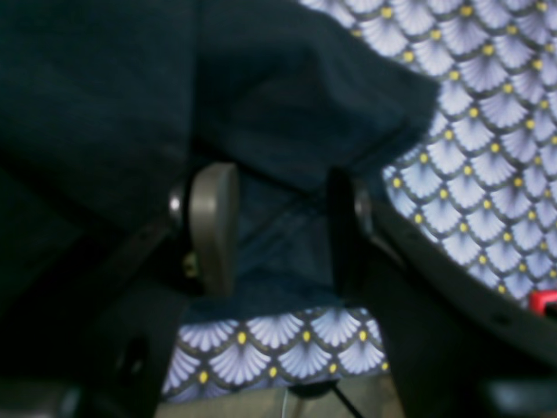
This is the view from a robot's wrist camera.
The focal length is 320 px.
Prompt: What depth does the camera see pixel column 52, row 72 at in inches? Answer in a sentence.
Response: Pixel column 52, row 72 sits about 4.2 in away.

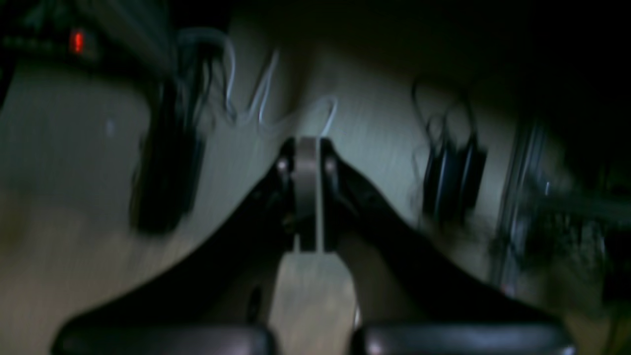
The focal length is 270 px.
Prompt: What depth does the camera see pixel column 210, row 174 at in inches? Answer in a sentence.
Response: Pixel column 210, row 174 sits about 12.8 in away.

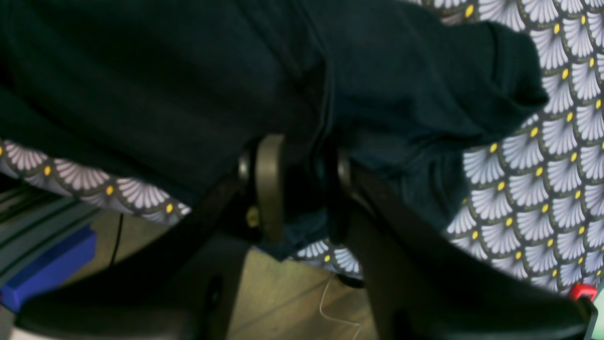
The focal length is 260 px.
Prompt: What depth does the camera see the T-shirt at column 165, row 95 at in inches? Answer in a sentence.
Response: The T-shirt at column 165, row 95 sits about 5.5 in away.

